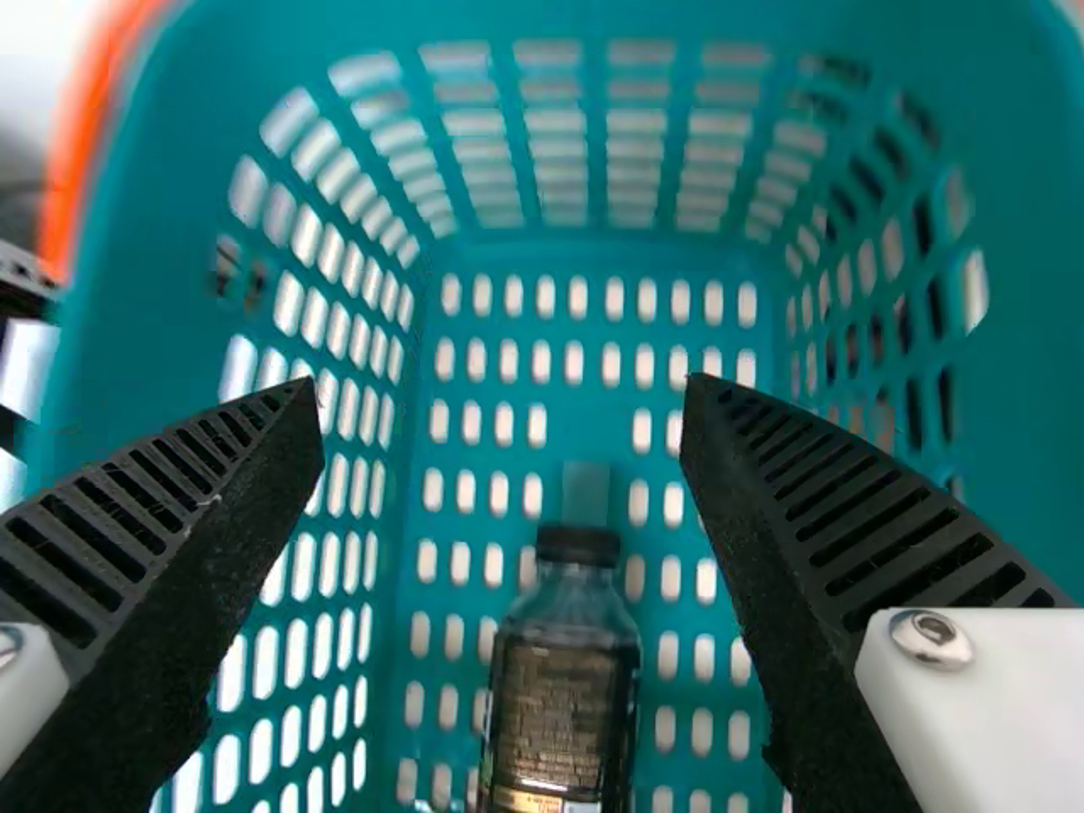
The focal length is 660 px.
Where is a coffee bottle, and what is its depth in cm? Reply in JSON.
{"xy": [559, 710], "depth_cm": 26.5}
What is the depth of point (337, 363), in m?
0.289
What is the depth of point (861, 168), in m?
0.254
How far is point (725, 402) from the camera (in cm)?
12.0
